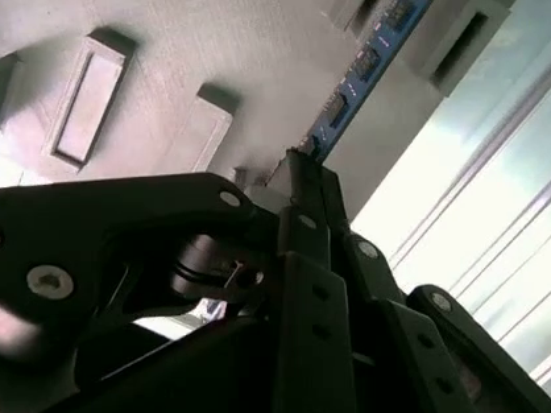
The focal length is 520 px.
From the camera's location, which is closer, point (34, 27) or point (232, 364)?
point (232, 364)

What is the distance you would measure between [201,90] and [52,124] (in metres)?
0.063

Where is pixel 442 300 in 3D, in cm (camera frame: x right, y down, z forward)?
(4.0, 2.2, 12.3)

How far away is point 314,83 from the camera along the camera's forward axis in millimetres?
217

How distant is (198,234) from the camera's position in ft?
0.346

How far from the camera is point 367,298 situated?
0.107 meters

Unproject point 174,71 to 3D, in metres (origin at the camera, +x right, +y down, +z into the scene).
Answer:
(-0.041, -0.055, 0.215)

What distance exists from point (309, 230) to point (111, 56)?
0.126 meters

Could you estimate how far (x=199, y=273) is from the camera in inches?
4.29

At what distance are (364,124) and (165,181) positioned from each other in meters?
0.135

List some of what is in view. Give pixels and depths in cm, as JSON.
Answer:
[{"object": "ram", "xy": [376, 52], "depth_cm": 15.7}]

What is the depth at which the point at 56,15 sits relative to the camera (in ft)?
0.675

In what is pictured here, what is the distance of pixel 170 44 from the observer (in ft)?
0.690

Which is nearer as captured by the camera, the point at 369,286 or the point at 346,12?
the point at 369,286

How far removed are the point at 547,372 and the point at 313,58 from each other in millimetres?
226

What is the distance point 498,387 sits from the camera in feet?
0.339

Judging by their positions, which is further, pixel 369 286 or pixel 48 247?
pixel 369 286

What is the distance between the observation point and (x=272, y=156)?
0.232 metres
